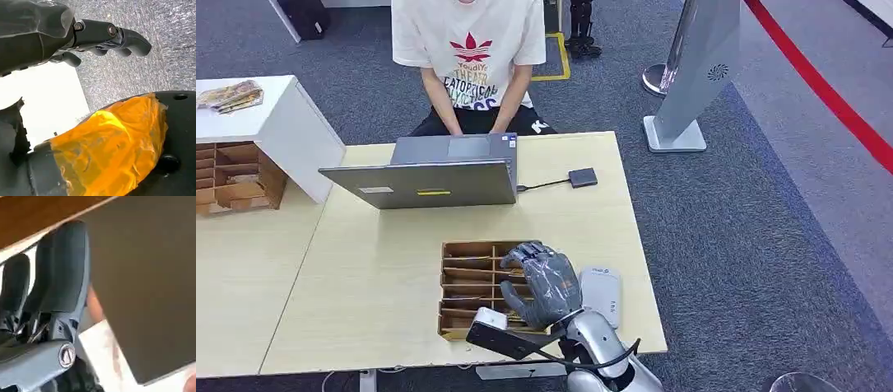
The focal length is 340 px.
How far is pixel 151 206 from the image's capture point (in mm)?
378

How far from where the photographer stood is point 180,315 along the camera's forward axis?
0.31 meters

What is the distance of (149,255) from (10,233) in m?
0.17

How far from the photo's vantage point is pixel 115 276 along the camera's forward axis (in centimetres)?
34.6

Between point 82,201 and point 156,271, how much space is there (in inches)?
5.61

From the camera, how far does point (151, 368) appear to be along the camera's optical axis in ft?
0.96

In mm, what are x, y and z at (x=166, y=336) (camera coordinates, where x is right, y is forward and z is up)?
(57, 303, -36)

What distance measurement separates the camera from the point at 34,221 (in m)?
0.22

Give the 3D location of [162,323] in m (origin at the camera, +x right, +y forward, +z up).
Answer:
(0.055, 0.310, -0.025)

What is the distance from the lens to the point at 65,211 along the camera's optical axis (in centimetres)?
21.6

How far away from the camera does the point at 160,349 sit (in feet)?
0.98

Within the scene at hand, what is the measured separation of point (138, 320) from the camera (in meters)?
0.32

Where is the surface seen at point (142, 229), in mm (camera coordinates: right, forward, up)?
(46, 366, 69)

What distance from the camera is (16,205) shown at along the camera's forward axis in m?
0.22
